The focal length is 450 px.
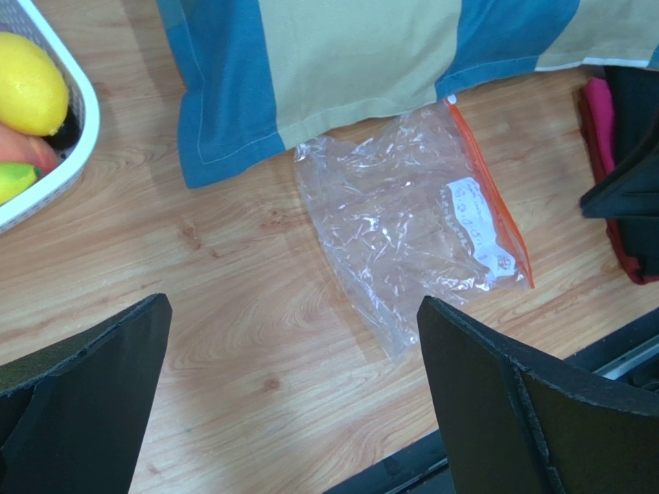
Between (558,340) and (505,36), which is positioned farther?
(558,340)

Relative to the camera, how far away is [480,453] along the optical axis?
0.10 meters

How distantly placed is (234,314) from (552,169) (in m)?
0.46

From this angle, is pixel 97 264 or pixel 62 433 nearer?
pixel 62 433

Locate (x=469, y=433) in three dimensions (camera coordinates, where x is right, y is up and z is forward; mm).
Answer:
(33, -45, 109)

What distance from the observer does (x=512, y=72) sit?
54.3 cm

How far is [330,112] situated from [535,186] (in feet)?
1.00

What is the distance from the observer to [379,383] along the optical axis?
1.555 ft

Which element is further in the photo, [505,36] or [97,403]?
[505,36]

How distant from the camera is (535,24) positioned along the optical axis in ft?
1.60

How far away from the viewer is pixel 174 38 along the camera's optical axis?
0.42 metres

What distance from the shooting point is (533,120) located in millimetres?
619

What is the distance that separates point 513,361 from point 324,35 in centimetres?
37.4

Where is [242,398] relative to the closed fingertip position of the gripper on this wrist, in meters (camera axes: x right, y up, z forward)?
(-0.073, -0.127, 0.278)

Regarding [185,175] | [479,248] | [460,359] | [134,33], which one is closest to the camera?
[460,359]

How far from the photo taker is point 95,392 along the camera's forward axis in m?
0.09

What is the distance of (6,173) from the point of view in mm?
314

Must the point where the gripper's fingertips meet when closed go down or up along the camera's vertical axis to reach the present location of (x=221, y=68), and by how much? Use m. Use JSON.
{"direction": "up", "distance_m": 0.176}

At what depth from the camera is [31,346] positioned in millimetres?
378

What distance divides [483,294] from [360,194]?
18.8 cm

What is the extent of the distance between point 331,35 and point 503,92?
314mm

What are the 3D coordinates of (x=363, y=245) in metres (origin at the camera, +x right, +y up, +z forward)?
(0.037, 0.001, 0.502)

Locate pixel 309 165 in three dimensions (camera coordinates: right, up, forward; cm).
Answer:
(-2.3, 9.1, 50.2)

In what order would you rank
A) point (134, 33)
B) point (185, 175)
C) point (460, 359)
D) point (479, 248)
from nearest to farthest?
point (460, 359), point (185, 175), point (134, 33), point (479, 248)

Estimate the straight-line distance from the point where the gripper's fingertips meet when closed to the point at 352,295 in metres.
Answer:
0.34

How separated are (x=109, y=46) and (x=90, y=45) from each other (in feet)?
0.06

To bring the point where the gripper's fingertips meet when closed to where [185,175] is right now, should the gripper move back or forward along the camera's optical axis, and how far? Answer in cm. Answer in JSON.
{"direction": "forward", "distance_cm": 24.4}
